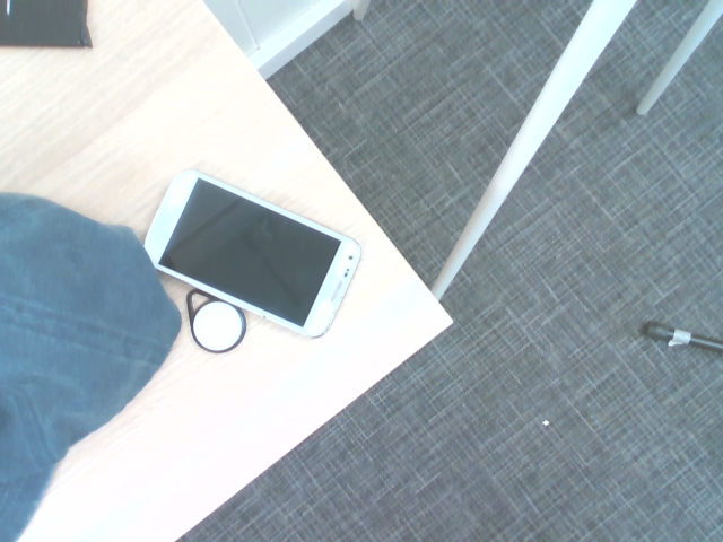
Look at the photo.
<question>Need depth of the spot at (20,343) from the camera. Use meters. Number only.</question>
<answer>0.416</answer>
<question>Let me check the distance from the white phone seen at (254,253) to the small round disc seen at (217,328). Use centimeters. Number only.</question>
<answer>5.9</answer>
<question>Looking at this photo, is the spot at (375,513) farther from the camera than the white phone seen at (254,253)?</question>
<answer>yes</answer>
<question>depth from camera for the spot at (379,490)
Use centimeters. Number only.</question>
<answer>125.9</answer>
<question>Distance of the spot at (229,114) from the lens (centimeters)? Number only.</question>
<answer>49.4</answer>
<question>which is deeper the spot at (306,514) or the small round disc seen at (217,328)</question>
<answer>spot at (306,514)</answer>
